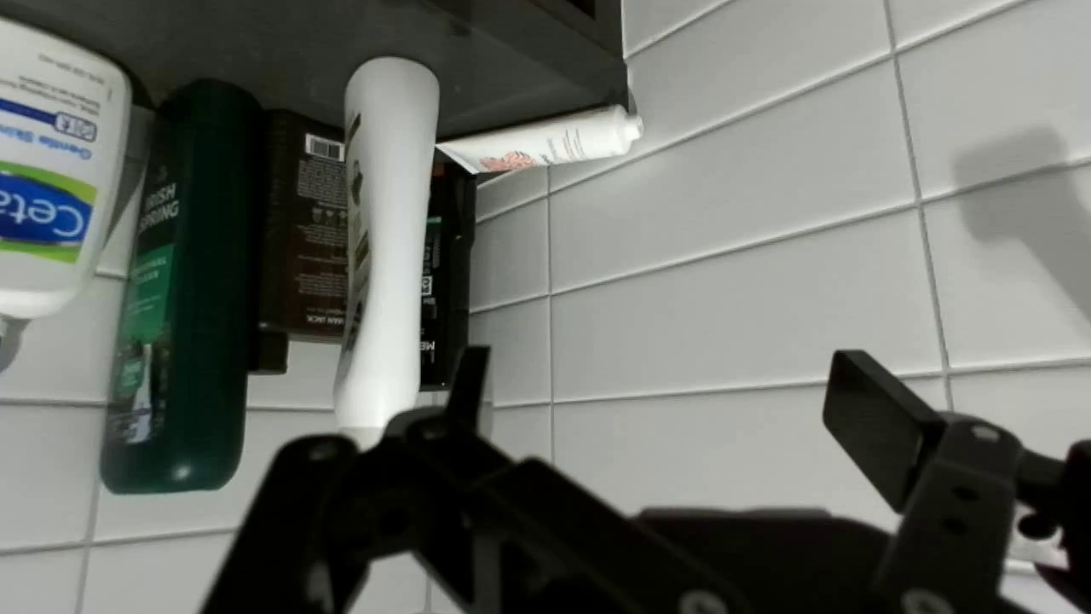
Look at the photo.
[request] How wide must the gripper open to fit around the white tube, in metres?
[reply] 0.03 m
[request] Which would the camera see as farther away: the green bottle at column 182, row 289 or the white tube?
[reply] the white tube
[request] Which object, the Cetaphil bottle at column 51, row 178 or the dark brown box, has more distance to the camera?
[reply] the dark brown box
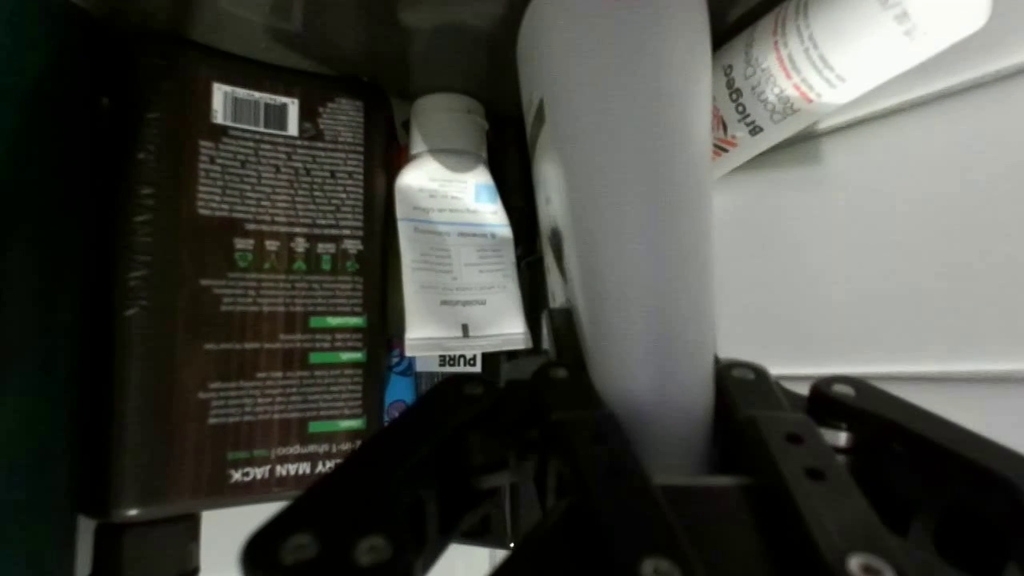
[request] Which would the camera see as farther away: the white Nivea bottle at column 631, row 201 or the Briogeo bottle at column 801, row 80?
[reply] the Briogeo bottle
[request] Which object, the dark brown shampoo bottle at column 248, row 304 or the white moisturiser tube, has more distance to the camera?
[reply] the white moisturiser tube
